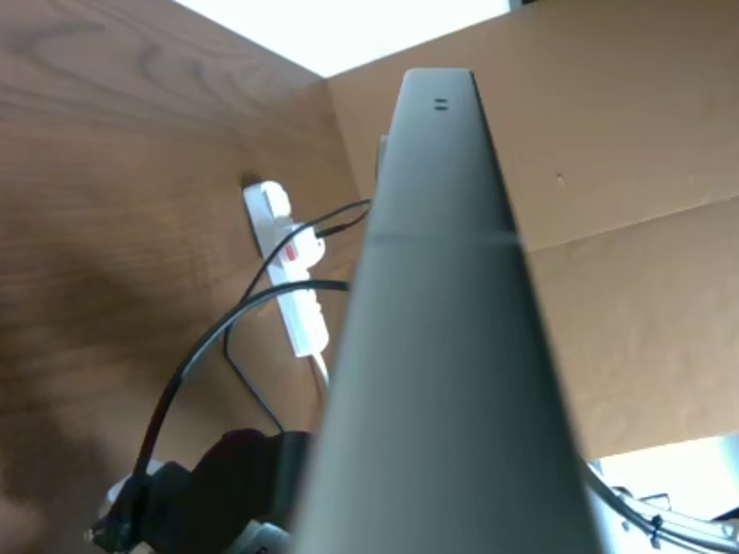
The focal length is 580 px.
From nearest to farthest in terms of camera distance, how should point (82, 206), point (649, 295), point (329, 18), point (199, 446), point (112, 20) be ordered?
point (82, 206)
point (199, 446)
point (112, 20)
point (329, 18)
point (649, 295)

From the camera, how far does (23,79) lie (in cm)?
43.5

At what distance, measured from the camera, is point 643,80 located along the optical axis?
2.928 ft

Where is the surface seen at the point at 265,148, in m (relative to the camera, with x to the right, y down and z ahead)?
(-0.132, -0.168, 0.777)

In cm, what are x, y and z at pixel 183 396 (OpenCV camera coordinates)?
(-14.9, 9.8, 49.9)

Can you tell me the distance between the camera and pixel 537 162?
97.6 cm

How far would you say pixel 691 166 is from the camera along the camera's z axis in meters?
0.886

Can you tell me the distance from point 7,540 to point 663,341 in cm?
92.7

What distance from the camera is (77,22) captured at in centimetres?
50.2

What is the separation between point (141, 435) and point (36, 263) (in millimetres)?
140

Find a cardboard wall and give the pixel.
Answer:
[659, 213]

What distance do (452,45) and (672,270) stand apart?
55.0 cm

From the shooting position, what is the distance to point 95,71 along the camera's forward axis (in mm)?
506

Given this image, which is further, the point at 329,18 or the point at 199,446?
the point at 329,18

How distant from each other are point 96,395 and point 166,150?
0.819ft

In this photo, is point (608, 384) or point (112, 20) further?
point (608, 384)

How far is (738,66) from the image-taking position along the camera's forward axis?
0.835 metres

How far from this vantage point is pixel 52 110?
45.1 centimetres
